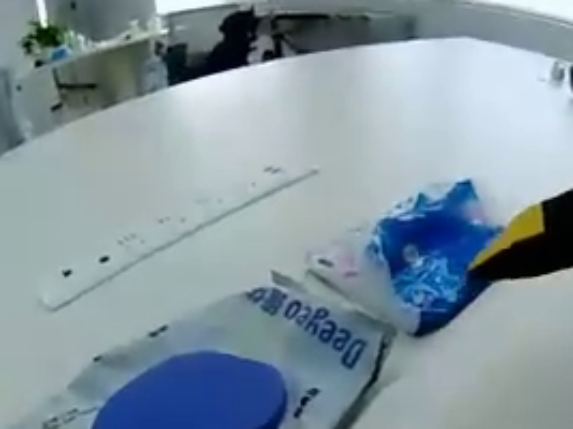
what is distance of point column 95, row 194 to the camera
In centimetres, please.
48.5 centimeters

Where along the depth axis is the crumpled blue packet at column 428, row 247, counting from the camera? In centimetres, please.
31.1 centimeters

From the long white power strip at column 174, row 232, how far is point column 265, row 9? In centimetres, please.
291.5 centimeters

Is the long white power strip at column 174, row 232 nearer to the camera than point column 265, row 9, or the other way round?
the long white power strip at column 174, row 232

For this image, determine the depth of the white table at column 406, row 104. In centimetres, please.
70.4 centimeters

Who's closer to the camera, point column 456, row 363 or point column 7, row 41?
point column 456, row 363

camera to point column 50, row 213 distance pls
In centimetres, please.
46.0 centimeters

Given 200 centimeters, is point column 78, row 54 nearer the camera than that? Answer yes or no.
no

